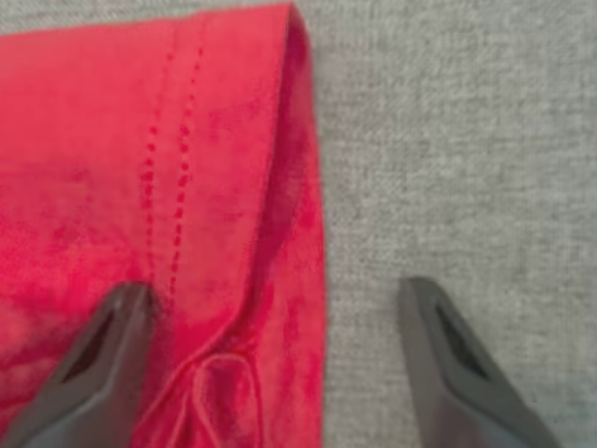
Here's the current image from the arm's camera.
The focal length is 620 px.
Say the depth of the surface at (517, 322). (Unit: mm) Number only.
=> 90
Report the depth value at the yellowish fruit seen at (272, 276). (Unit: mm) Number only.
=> no yellowish fruit visible
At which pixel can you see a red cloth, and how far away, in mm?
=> (6, 251), 106 millimetres
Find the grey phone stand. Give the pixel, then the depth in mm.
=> not in frame
